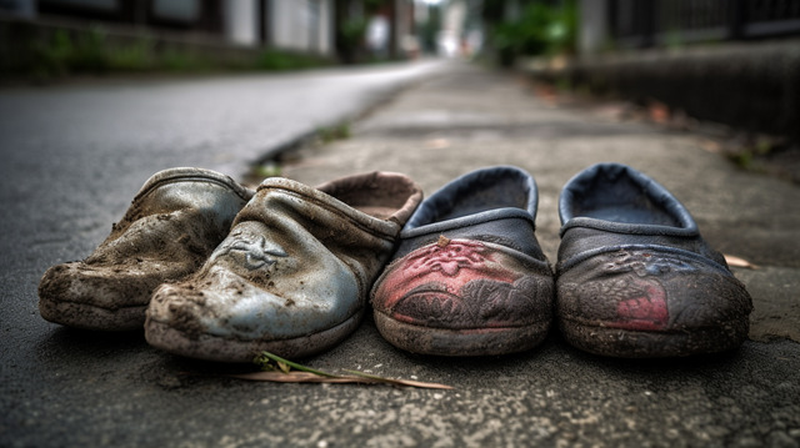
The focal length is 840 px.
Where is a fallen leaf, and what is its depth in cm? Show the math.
Position in the image: (313, 374)
Edges: (228, 374), (450, 387)
Size in the image = sqrt((450 - 228)^2 + (387 - 374)^2) = 222 px
Actual size: about 11.1 cm
Distance = focal length * actual size / size in the image = 840 * 11.1 / 222 = 42.0 cm
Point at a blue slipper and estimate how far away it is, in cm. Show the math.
Position in the image: (641, 271)
Edges: (564, 189), (716, 351)
Size in the image = sqrt((716 - 564)^2 + (351 - 189)^2) = 222 px
Actual size: about 11.8 cm
Distance = focal length * actual size / size in the image = 840 * 11.8 / 222 = 44.6 cm
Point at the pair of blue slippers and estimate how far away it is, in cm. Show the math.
Position in the image: (589, 287)
Edges: (386, 268), (743, 287)
Size in the image = sqrt((743 - 386)^2 + (287 - 268)^2) = 358 px
Actual size: about 19.2 cm
Distance = focal length * actual size / size in the image = 840 * 19.2 / 358 = 45.1 cm
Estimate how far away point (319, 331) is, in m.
0.44
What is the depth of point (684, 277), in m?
0.44
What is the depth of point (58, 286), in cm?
43.0
